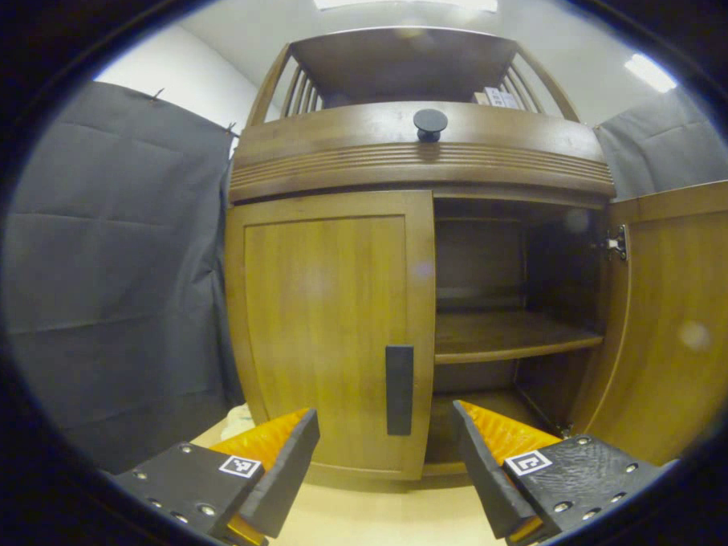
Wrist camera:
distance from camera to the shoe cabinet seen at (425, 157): 0.297 m
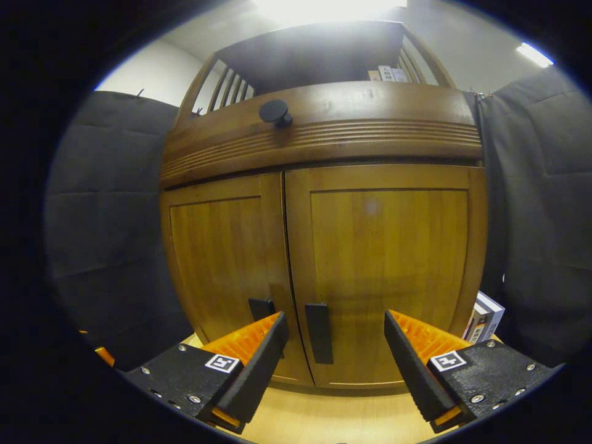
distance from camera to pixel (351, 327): 0.100 m
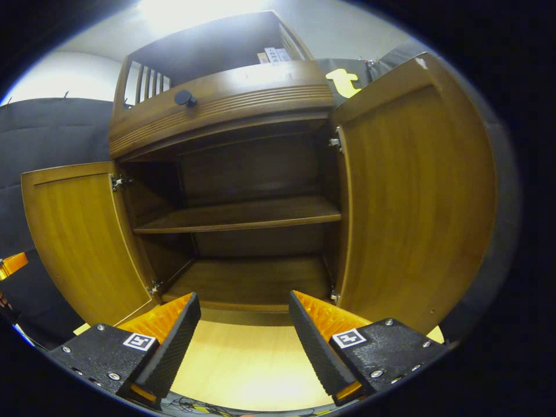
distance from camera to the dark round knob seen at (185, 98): 0.272 m
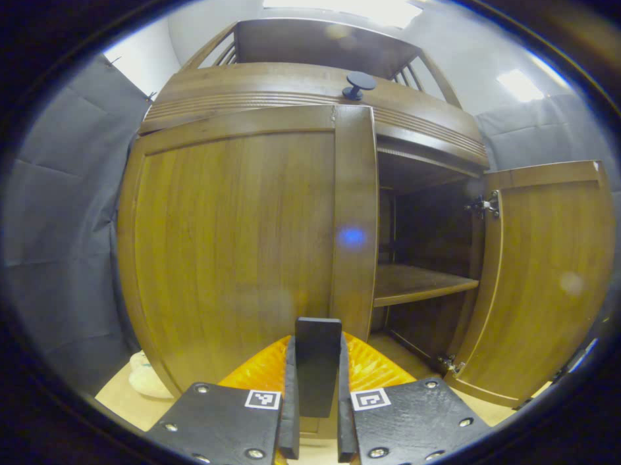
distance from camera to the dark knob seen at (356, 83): 0.216 m
